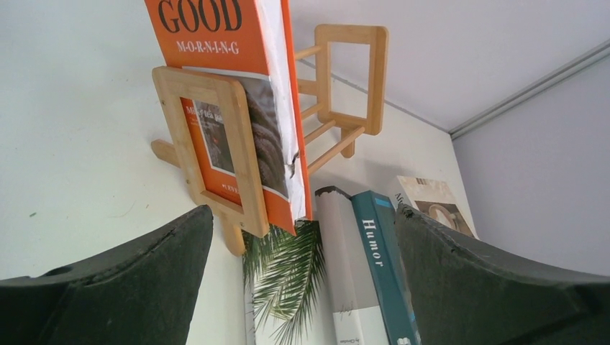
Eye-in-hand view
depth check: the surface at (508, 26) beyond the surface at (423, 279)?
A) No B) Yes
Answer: B) Yes
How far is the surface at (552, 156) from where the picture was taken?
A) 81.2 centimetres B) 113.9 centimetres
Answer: A) 81.2 centimetres
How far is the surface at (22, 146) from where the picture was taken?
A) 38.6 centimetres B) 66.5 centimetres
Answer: A) 38.6 centimetres
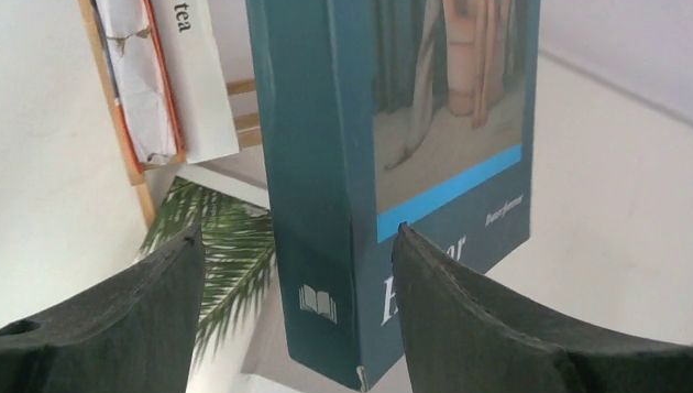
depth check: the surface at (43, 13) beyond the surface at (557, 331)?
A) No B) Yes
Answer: B) Yes
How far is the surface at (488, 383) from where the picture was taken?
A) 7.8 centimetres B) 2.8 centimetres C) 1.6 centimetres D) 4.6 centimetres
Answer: A) 7.8 centimetres
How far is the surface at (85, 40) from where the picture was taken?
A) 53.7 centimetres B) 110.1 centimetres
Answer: A) 53.7 centimetres
